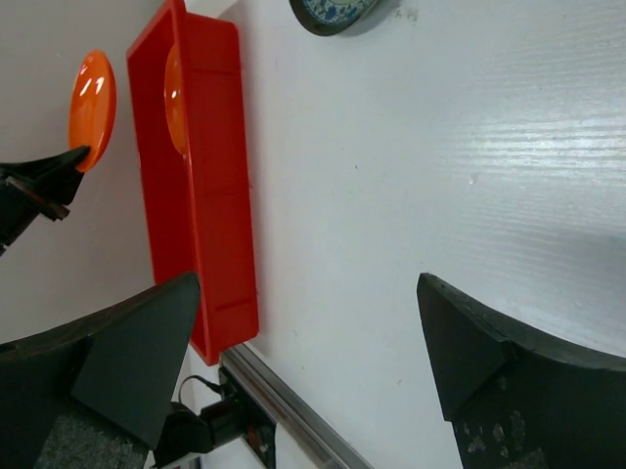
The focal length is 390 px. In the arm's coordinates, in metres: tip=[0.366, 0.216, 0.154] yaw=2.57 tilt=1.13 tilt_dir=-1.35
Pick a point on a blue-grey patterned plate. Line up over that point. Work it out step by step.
Blue-grey patterned plate: pixel (323, 17)
Spot straight below the gripper: (503, 241)
Error right in the picture ≈ -0.157 m
Error up in the picture ≈ 0.161 m
Picture right, in the arm's axes = (cos(yaw), sin(yaw)) = (cos(2.57), sin(2.57)) = (-0.841, 0.541)
Picture up, in the arm's axes = (-sin(yaw), cos(yaw)) = (-0.541, -0.841)
Move = error right × picture right + error up × picture up = -0.157 × (-0.841, 0.541) + 0.161 × (-0.541, -0.841) = (0.045, -0.220) m
Goal = tip + move = (0.366, 0.216) + (0.045, -0.220) = (0.411, -0.004) m
Distance to move = √(0.045² + (-0.220)²) = 0.225 m
Lined up to begin with (within 0.02 m)? 0.225 ≥ 0.02, so no
